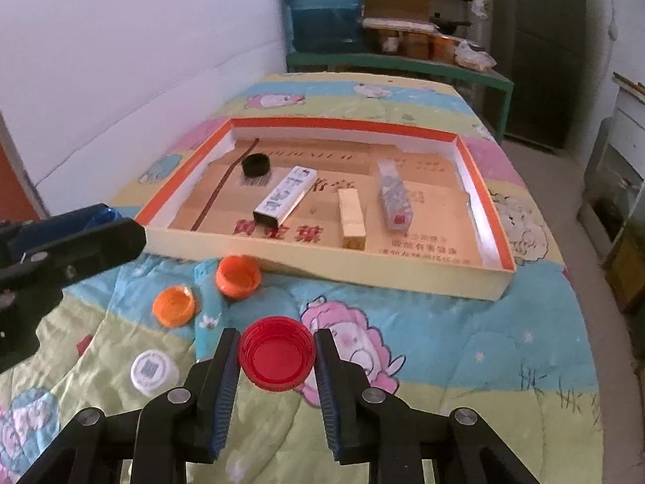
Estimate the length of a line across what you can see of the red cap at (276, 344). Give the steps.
True size ~ 3.1 cm
Edge pixels: (276, 316), (276, 392)
Apparent size = 392 - 316 = 76 px
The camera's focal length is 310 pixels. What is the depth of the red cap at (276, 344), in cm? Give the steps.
Distance from the camera = focal length * true size / apparent size = 310 * 3.1 / 76 = 12.6 cm
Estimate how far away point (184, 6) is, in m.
0.372
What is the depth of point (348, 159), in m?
0.331
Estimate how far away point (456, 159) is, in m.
0.307
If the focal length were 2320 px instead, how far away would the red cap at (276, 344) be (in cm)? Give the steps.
Distance from the camera = focal length * true size / apparent size = 2320 * 3.1 / 76 = 94.6 cm
